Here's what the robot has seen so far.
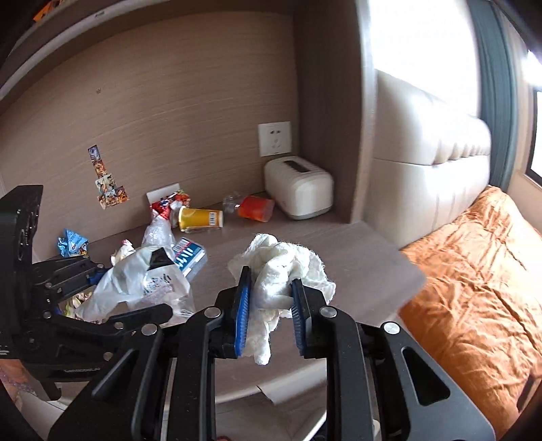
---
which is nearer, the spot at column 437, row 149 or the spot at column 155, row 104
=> Should be the spot at column 155, row 104.
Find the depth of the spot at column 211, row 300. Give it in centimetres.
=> 29.1 cm.
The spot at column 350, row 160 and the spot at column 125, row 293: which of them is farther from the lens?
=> The farther one is the spot at column 350, row 160.
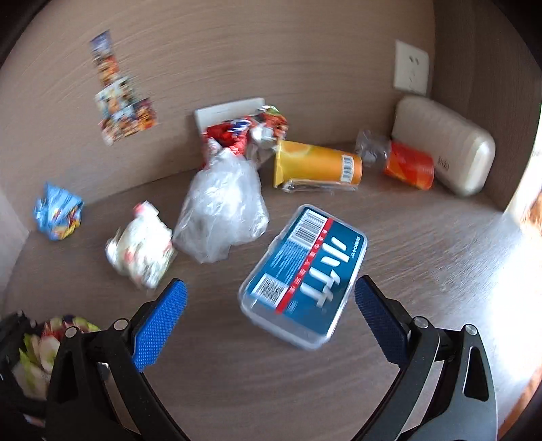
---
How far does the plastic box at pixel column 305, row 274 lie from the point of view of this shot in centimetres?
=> 11.1 cm.
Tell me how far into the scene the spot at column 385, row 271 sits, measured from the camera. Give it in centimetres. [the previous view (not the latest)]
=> It's about 31.1 cm away.
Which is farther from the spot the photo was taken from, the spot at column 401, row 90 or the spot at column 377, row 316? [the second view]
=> the spot at column 401, row 90
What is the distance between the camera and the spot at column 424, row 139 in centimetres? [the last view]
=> Estimated at 21.9 cm.
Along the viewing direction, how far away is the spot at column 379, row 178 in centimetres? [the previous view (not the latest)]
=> The spot at column 379, row 178 sits about 54.2 cm away.
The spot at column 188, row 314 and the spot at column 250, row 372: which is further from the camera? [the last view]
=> The spot at column 188, row 314 lies farther out.
